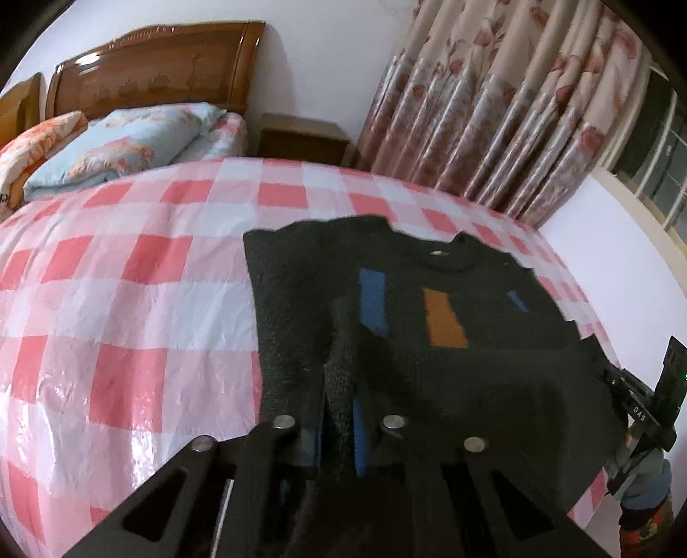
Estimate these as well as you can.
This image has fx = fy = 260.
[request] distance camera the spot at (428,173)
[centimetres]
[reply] 91.5
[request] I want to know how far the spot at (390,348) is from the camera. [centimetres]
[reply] 15.6
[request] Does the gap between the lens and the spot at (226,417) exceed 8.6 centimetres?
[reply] yes
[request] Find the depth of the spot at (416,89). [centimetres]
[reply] 88.4
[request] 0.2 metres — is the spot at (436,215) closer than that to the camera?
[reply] no
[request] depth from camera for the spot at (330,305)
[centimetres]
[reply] 16.8
